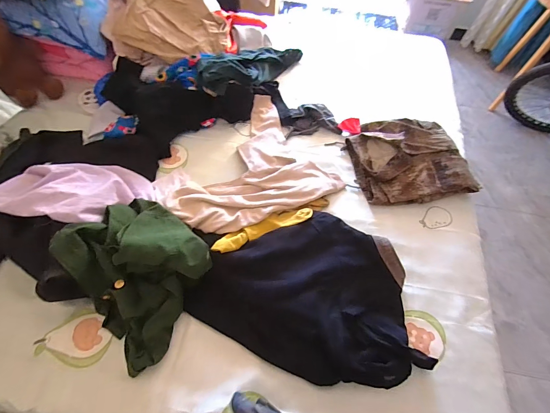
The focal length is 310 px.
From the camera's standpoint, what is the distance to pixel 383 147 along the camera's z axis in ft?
3.687

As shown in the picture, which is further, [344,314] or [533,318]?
[533,318]

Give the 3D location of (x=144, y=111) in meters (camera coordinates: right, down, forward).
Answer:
(-0.471, -0.342, 1.121)

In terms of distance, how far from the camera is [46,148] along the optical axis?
3.677 feet

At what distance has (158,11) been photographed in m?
1.252

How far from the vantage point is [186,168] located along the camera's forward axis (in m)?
1.109

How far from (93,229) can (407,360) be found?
33.24 inches

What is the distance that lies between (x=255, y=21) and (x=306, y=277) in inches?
50.65

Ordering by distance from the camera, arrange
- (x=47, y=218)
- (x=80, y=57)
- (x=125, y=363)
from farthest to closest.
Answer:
(x=80, y=57), (x=47, y=218), (x=125, y=363)

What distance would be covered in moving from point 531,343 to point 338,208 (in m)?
1.158

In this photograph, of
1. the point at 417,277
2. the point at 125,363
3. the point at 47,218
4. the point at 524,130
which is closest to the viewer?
the point at 125,363

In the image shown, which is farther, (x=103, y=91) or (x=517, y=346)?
(x=517, y=346)

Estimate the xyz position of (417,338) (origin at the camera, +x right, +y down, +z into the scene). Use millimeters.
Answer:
(381, 354, 833)

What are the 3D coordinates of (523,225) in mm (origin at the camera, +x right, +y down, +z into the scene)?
(1306, 98, 1633)

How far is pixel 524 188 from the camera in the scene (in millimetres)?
1801

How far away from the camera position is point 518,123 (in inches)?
80.68

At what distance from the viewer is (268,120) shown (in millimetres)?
1225

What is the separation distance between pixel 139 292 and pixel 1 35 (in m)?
1.146

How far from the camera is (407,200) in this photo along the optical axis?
103.9 centimetres

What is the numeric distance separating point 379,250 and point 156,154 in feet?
2.673

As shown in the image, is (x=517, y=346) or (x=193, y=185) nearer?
(x=193, y=185)

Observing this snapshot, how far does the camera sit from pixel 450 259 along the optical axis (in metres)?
0.966

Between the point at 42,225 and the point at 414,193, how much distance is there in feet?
3.694
